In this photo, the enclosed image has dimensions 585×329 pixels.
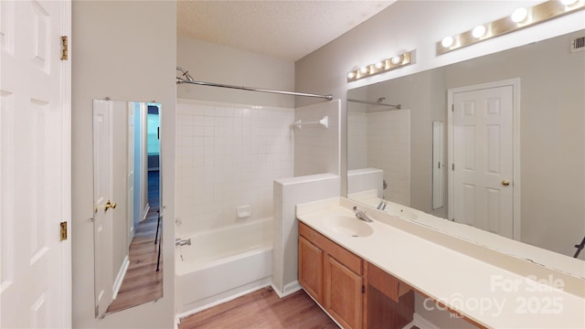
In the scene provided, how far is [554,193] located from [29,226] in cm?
232

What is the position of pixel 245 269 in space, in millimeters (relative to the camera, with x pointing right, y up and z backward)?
(-457, -1015, -2111)

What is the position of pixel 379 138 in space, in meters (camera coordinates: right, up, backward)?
(0.80, 0.24, -1.99)

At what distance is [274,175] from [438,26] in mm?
2323

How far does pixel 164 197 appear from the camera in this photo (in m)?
1.35

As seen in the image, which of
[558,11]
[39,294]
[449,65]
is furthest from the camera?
[449,65]

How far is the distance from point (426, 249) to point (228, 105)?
249 cm

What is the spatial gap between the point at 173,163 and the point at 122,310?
34.8 inches

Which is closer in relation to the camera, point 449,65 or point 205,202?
point 449,65

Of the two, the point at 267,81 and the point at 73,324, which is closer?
the point at 73,324

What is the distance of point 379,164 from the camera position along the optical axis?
79.0 inches

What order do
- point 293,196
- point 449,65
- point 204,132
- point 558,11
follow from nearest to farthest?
point 558,11 < point 449,65 < point 293,196 < point 204,132

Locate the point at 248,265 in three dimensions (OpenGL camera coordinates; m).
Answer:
(-0.43, -0.98, -2.12)

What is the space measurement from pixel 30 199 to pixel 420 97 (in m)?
2.23

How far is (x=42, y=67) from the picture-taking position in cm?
88

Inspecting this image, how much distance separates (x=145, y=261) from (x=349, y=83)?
2.25 meters

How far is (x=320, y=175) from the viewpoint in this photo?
2348 mm

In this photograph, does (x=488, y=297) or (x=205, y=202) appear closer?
(x=488, y=297)

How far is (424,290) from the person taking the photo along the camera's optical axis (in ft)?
3.43

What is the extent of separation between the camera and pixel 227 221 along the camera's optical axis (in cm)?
282

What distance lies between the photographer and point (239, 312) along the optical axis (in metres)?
1.89

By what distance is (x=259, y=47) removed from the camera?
268cm

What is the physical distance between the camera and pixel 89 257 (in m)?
1.15
